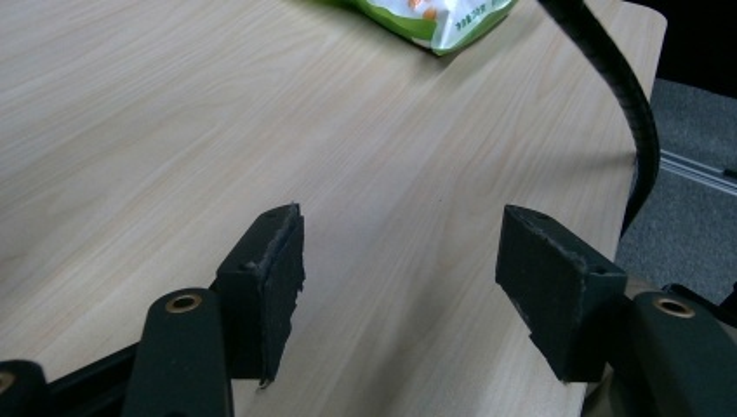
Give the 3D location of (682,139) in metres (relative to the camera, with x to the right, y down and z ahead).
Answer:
(0.988, -0.212, 1.168)

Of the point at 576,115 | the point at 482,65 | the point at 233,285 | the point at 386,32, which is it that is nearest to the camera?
the point at 233,285

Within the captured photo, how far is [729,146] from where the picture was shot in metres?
1.155

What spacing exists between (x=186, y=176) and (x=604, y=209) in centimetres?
22.5

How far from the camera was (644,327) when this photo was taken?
0.203ft

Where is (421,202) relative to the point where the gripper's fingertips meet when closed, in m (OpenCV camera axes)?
(0.018, -0.009, 0.086)

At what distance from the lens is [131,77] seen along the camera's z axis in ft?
0.846

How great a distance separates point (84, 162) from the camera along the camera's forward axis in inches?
8.21

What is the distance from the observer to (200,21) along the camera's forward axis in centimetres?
30.6

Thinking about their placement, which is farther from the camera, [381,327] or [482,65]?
[482,65]

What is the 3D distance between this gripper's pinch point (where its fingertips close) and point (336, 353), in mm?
68

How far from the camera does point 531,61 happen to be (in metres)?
0.285

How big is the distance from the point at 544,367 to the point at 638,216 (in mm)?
1054

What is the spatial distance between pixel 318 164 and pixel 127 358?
15.8 centimetres

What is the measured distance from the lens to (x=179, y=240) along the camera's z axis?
7.09 inches

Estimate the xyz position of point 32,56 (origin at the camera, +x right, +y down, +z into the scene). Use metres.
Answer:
(-0.240, -0.109, 0.268)

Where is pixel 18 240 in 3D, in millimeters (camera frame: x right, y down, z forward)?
(-165, 16, 177)

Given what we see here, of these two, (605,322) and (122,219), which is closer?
(605,322)

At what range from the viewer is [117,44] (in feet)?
0.925

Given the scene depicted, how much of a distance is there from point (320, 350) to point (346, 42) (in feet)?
0.767

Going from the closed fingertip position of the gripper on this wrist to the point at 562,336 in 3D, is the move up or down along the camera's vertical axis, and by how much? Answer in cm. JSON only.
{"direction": "down", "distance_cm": 1.9}

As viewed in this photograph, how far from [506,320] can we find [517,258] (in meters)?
0.077

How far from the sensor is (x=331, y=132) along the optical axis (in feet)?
0.753

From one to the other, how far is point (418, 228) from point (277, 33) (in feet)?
0.683

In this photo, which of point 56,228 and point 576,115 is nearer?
point 56,228

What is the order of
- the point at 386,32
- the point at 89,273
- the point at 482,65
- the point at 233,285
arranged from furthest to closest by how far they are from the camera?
the point at 386,32, the point at 482,65, the point at 89,273, the point at 233,285

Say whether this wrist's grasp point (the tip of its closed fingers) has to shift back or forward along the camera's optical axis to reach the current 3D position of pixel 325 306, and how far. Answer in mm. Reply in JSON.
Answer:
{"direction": "forward", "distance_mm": 49}
